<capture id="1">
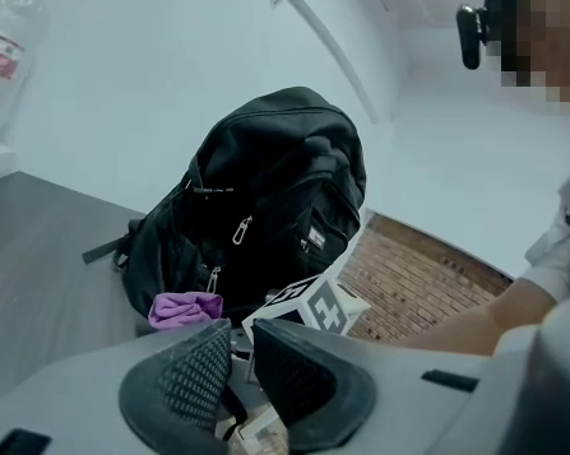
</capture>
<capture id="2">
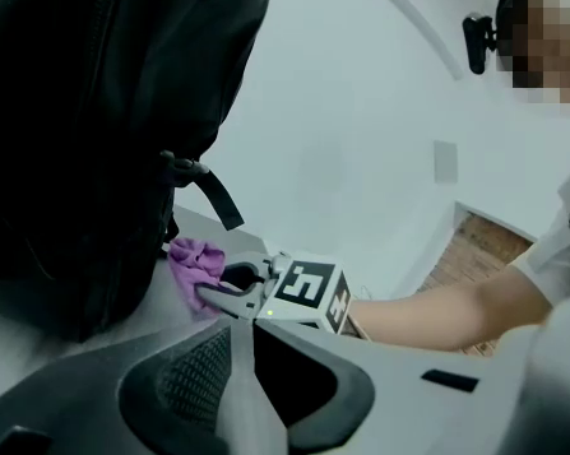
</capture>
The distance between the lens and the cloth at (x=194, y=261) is 25 cm.
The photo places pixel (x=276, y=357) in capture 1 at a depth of 9 cm.
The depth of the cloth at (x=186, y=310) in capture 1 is 22 cm.
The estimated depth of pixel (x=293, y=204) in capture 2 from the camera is 84 cm.
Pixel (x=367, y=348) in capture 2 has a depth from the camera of 7 cm.
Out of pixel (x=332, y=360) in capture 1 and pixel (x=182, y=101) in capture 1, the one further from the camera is pixel (x=182, y=101) in capture 1.
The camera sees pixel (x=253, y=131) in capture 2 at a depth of 67 cm.
